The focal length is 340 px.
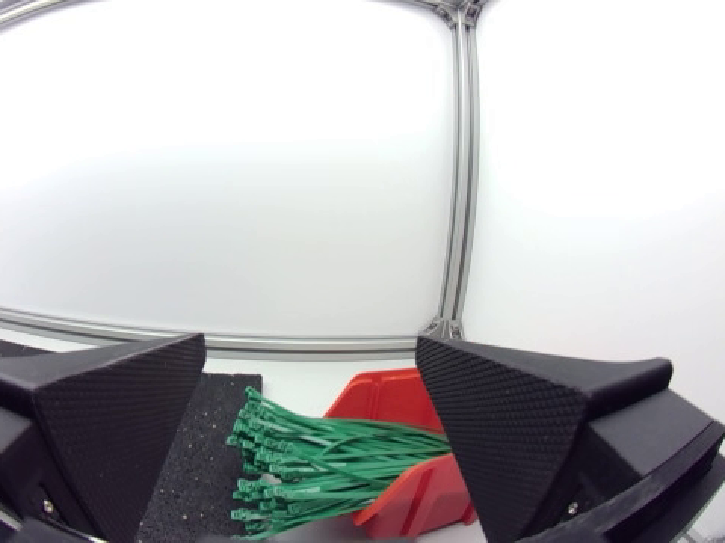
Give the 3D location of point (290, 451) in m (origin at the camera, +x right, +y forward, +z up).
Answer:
(-0.053, 0.247, -0.147)

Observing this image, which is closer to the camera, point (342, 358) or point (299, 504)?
point (299, 504)

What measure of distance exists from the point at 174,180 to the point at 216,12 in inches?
13.44

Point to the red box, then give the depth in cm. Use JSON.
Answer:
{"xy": [391, 400], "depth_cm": 35.0}

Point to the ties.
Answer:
(316, 451)

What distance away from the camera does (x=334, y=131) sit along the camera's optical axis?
589mm

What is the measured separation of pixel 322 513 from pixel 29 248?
2.441ft

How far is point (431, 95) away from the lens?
2.040 ft

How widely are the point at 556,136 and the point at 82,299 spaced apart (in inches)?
35.11

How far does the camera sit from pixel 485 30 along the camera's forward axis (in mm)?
530

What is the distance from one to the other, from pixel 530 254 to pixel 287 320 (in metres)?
0.449

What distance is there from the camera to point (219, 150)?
21.25 inches

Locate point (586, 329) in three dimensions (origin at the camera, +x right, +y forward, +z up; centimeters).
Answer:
(29.4, 37.4, -7.8)

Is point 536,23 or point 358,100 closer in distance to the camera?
point 536,23

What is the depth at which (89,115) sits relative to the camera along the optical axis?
1.461ft

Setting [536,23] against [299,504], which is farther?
[536,23]

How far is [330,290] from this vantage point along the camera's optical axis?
652mm

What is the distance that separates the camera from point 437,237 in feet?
2.253

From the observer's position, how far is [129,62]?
0.443 m
